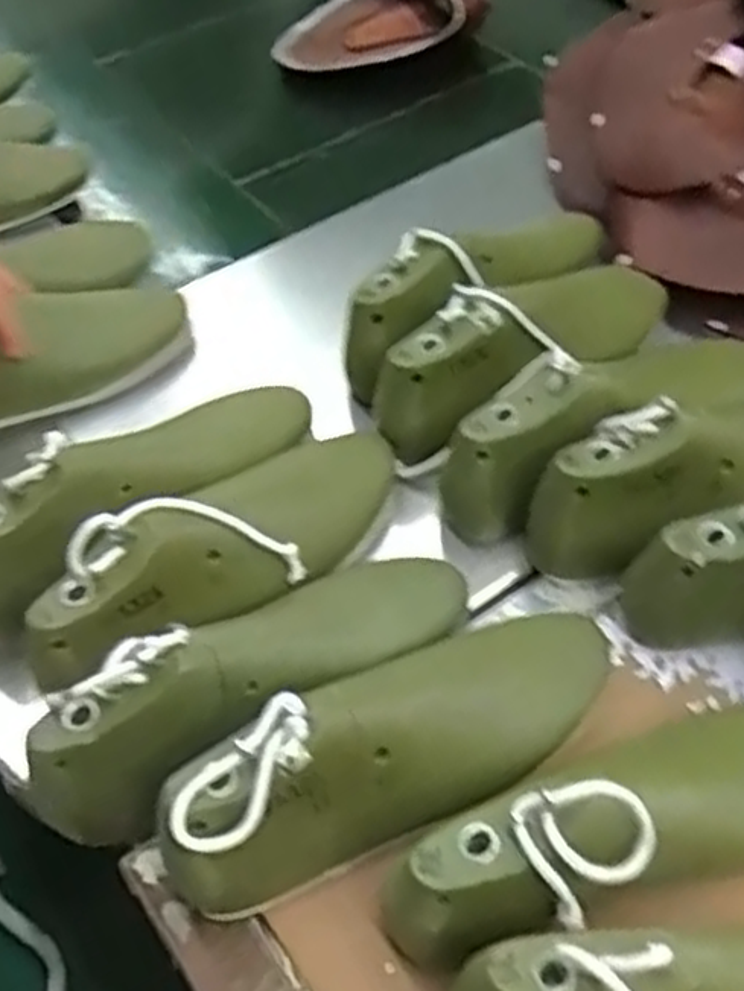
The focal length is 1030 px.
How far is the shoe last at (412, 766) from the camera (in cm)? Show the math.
Opposite edges: (161, 854), (603, 638)
Actual size ≈ 25.2 cm
Size in the image = √((603 − 161)² + (854 − 638)²) = 492 px
Depth = focal length × actual size / size in the image = 1030 × 25.2 / 492 = 52.8 cm
